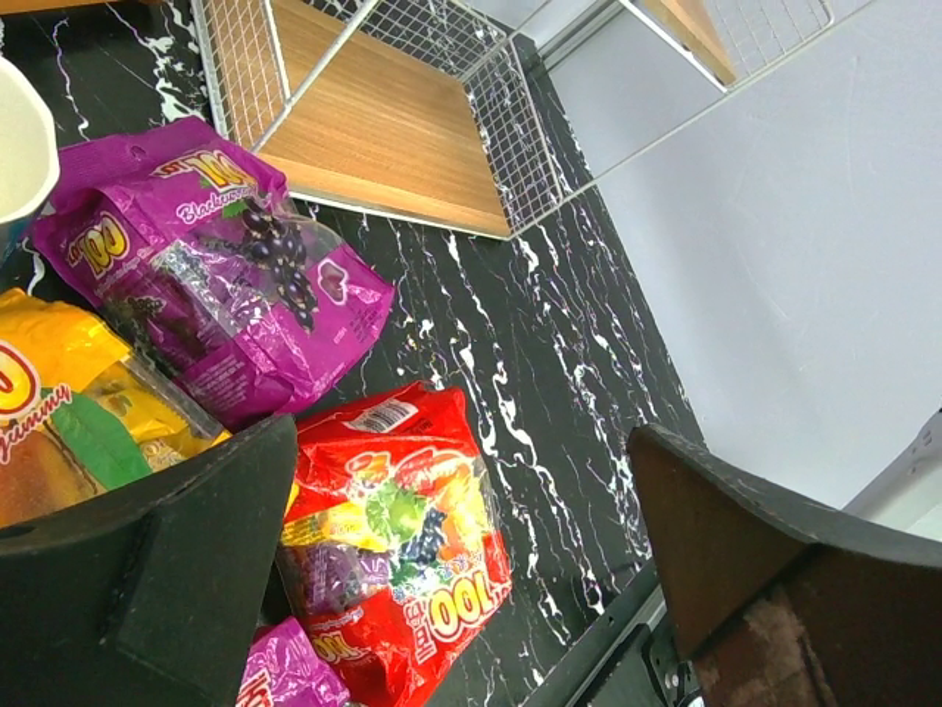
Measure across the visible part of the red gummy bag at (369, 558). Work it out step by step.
Actual size: about 12.6 cm
Edge pixels: (286, 584), (493, 521)
Size in pixels = sqrt((493 - 286)^2 + (584 - 521)^2) = 216 px
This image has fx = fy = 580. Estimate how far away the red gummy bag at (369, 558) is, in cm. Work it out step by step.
Depth = focal length * actual size / size in pixels = 580 * 12.6 / 216 = 33.8 cm
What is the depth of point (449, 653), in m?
0.31
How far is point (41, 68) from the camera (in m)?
0.32
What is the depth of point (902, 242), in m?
0.68
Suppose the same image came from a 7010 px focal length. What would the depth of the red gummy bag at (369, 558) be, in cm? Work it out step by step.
Depth = focal length * actual size / size in pixels = 7010 * 12.6 / 216 = 408.9 cm
